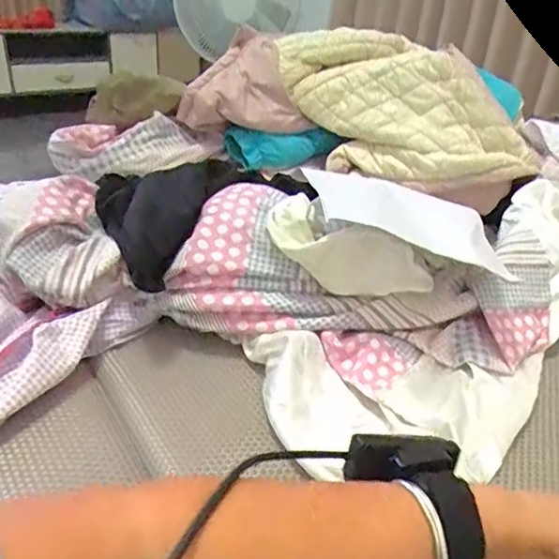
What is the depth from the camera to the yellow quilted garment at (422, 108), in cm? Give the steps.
Opposite edges: (286, 91), (524, 140)
Physical size across the view ≈ 33.4 cm
Size in pixels = √((524 - 286)² + (140 - 91)²) = 243 px
Focal length ≈ 550 px
Depth = focal length × physical size / size in pixels = 550 × 33.4 / 243 = 75.6 cm
